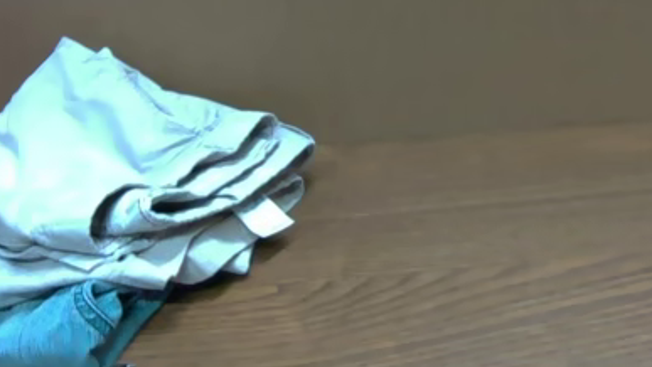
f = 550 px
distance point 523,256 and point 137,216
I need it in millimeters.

268mm

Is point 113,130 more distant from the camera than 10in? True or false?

true

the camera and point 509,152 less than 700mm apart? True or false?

true

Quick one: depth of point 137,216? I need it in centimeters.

It's roughly 37cm from the lens.

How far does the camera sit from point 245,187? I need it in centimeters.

Roughly 43cm.

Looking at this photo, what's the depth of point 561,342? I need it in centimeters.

I'd say 31cm.

